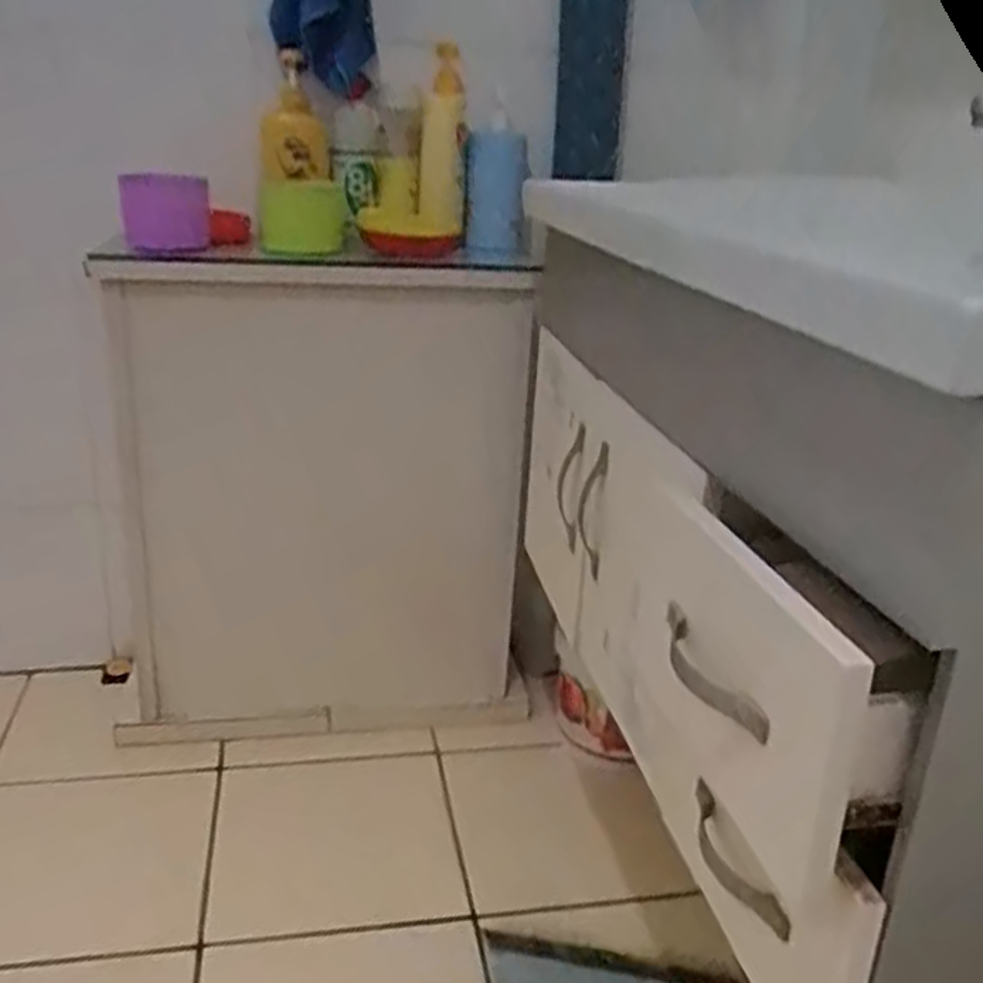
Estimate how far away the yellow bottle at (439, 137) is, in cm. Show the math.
Opposite edges: (444, 41), (440, 234)
Actual size ~ 27.1 cm
Apparent size = sqrt((444 - 440)**2 + (234 - 41)**2) = 193 px
Focal length ~ 960 px
Distance from the camera = focal length * actual size / apparent size = 960 * 27.1 / 193 = 134.8 cm
